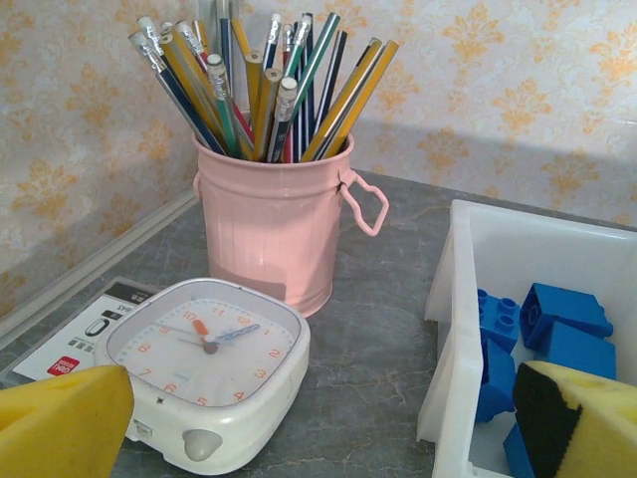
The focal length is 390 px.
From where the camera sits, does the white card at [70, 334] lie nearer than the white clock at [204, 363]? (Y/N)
N
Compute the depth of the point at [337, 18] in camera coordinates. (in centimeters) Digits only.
22.8
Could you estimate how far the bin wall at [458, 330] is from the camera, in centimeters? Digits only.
16.0
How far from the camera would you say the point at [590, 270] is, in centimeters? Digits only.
24.8
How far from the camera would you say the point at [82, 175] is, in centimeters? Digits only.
34.4
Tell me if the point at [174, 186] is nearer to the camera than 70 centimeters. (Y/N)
Y
